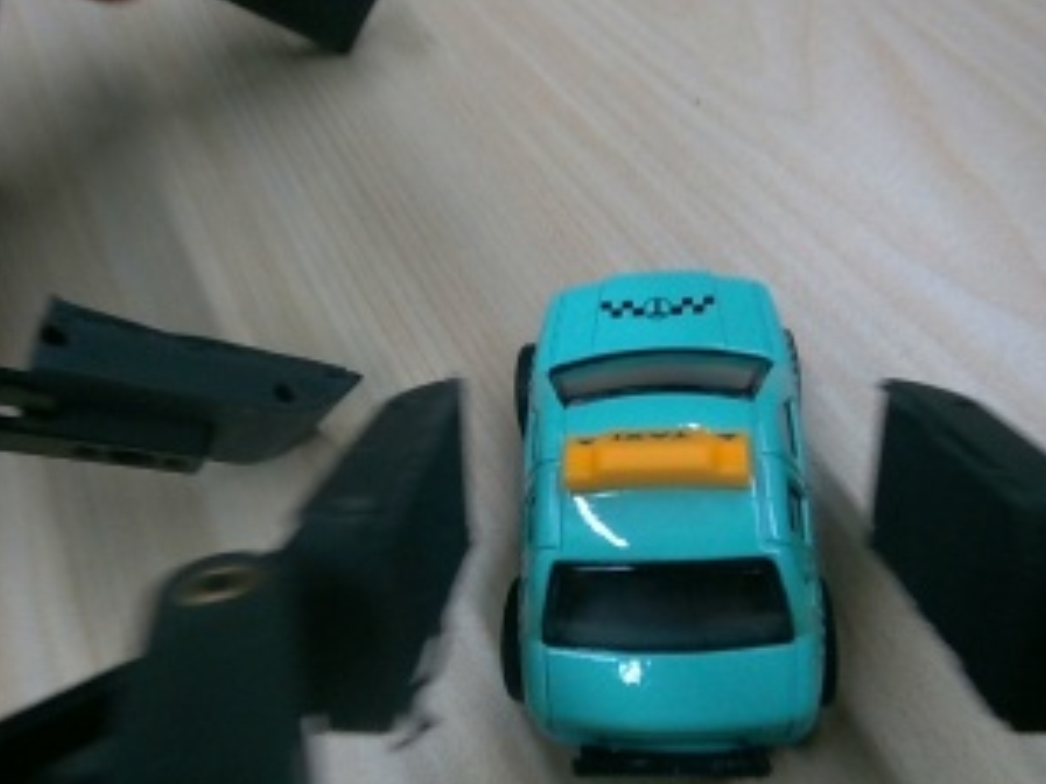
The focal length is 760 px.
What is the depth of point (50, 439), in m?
0.09
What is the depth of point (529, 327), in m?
0.13
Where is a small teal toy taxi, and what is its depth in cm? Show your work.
Location: (666, 628)
Endpoints: (523, 525), (809, 525)
Size in the image = 809 - 523 = 286 px
Physical size ≈ 3.2 cm
Depth = focal length * physical size / size in the image = 760 * 3.2 / 286 = 8.5 cm
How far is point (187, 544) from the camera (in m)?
0.12
